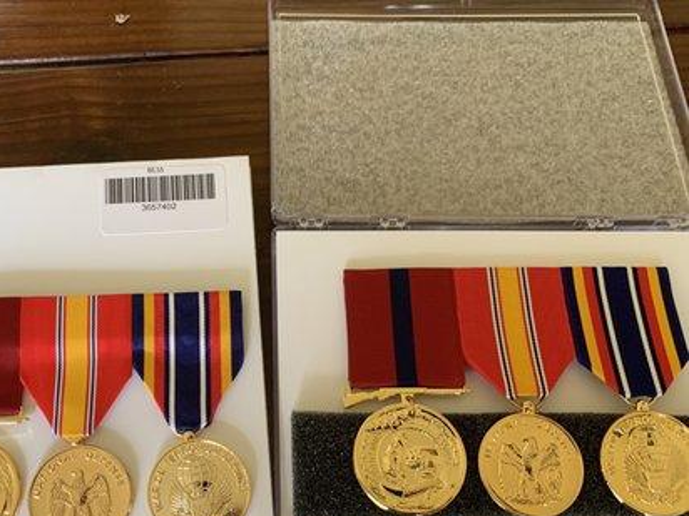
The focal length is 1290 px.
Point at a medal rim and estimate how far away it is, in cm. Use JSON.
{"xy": [437, 418], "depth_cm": 40.2}
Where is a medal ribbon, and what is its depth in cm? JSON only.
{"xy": [76, 358], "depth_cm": 40.6}
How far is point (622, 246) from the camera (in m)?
0.434
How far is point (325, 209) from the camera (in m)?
0.440
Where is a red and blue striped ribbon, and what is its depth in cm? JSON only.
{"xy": [188, 351], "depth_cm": 40.8}
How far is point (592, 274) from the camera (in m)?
0.421
